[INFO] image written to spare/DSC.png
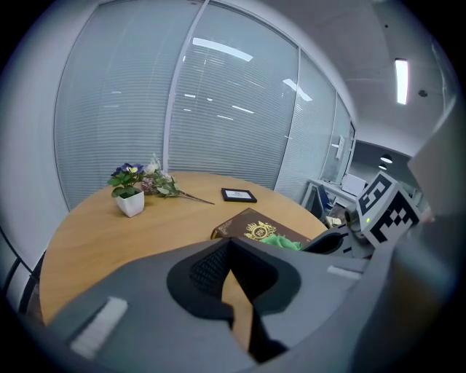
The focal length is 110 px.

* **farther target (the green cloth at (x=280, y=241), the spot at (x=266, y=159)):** The spot at (x=266, y=159)
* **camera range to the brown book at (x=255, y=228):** 10.0 inches
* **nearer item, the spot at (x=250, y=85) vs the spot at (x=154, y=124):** The spot at (x=154, y=124)
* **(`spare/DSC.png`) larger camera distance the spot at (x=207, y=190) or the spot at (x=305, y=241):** The spot at (x=207, y=190)
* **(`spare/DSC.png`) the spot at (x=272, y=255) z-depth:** 2.7 inches
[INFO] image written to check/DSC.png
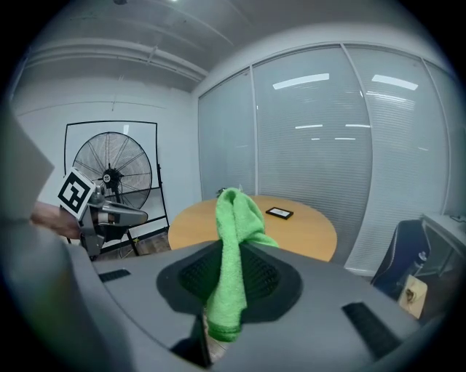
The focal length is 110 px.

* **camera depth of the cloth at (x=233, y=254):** 3.8 inches
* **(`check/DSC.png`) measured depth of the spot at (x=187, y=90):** 64.8 inches
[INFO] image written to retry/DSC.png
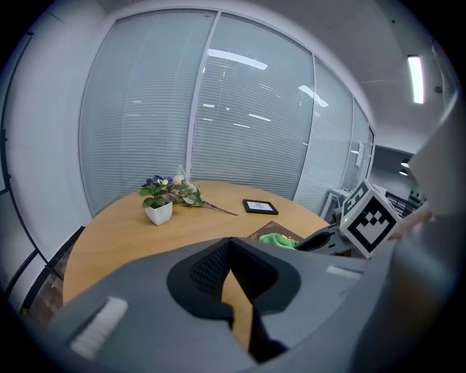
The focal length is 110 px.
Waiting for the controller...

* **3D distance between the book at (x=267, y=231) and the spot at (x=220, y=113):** 30.6 inches
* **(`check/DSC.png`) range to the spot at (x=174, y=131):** 62.2 inches
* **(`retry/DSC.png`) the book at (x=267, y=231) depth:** 11.1 inches
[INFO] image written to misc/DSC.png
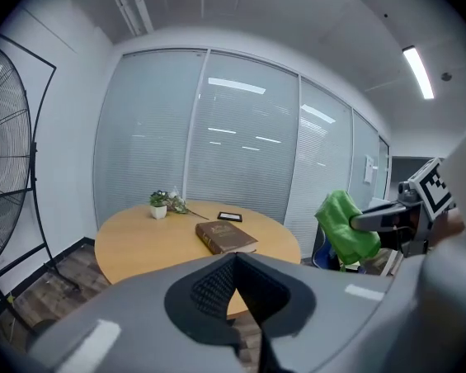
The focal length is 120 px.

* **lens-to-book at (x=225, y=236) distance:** 17.1 inches
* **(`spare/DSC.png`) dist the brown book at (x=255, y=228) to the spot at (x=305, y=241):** 5.3 inches
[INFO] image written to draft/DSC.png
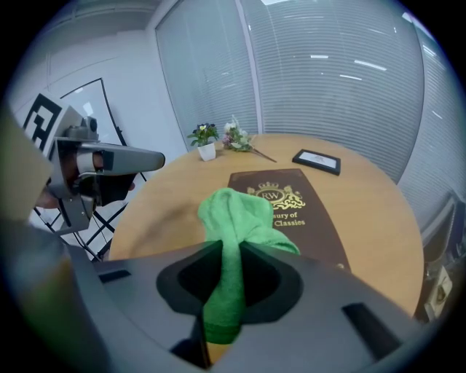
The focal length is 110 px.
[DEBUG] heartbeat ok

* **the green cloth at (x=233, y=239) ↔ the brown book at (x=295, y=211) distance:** 3.6 inches
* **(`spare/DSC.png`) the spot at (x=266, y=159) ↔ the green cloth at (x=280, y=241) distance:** 37.3 inches
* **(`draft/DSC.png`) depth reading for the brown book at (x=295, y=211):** 5.3 inches
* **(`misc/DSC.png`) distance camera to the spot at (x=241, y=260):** 3.5 inches
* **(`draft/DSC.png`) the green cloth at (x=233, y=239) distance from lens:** 4.0 inches
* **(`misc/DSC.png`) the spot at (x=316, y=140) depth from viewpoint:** 50.4 inches
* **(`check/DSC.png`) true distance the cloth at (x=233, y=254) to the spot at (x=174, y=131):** 80.1 inches
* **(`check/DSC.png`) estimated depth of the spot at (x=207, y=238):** 17.8 inches
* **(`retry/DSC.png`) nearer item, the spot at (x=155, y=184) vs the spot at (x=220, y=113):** The spot at (x=155, y=184)
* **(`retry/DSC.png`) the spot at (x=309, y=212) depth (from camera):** 21.0 inches
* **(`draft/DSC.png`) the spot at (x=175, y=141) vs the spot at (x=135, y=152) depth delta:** 47.5 inches
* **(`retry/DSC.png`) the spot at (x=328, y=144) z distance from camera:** 40.8 inches
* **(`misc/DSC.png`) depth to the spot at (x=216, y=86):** 41.0 inches
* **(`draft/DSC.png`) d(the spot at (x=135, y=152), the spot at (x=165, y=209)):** 7.6 inches
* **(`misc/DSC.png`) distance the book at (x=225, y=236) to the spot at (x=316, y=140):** 60.0 inches
